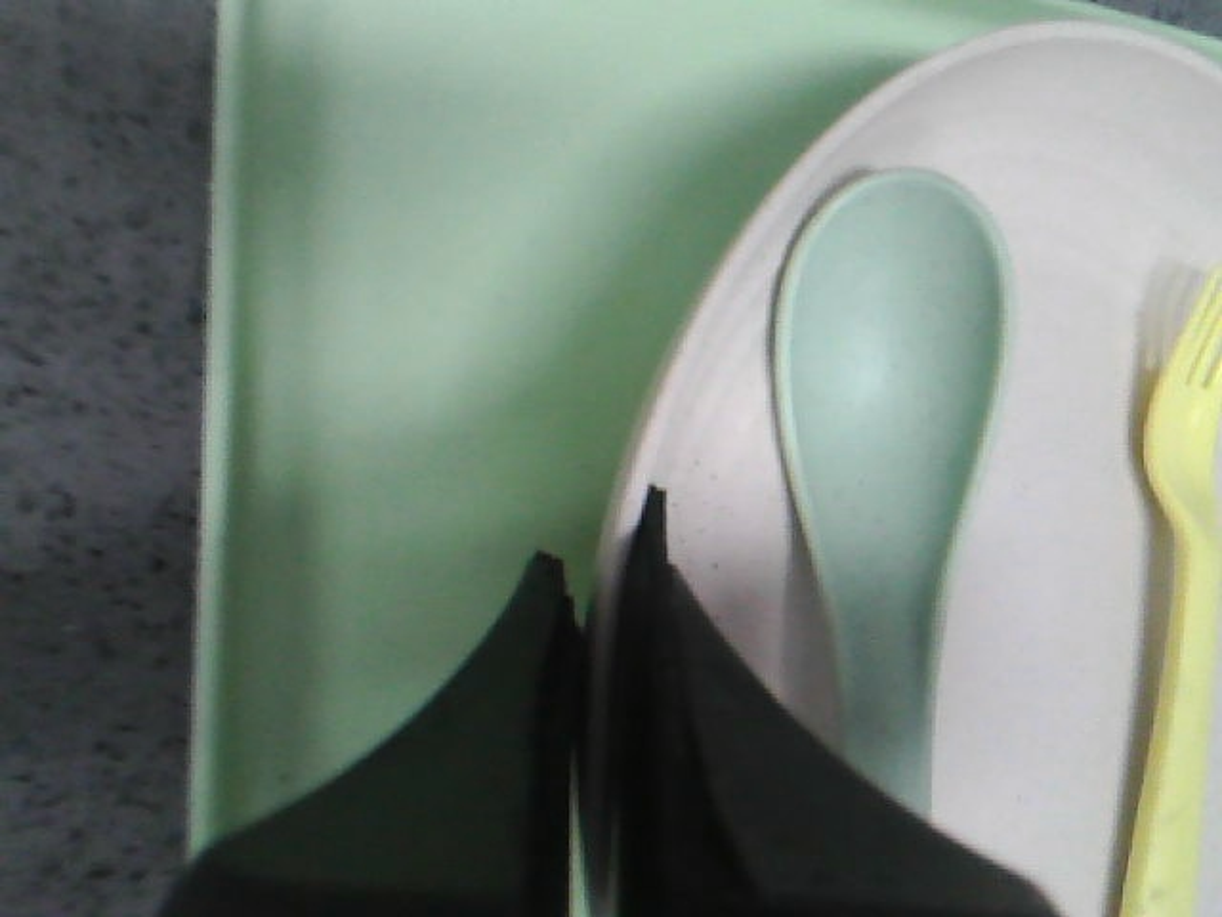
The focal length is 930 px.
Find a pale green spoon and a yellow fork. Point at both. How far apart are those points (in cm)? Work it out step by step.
Pale green spoon: pixel (888, 438), depth ≈ 17.9 cm
Yellow fork: pixel (1177, 629), depth ≈ 21.3 cm
Offset across the image ≈ 8.6 cm
Depth offset = 21.3 − 17.9 = 3.4 cm
Total distance = √(offset across the image² + depth offset²) = √(8.6² + 3.4²) = 9.2 cm
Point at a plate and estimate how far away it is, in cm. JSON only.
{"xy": [1091, 629], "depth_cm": 20.6}
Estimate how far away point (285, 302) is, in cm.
14.5
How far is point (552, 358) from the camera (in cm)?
16.6
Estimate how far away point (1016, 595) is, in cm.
19.7
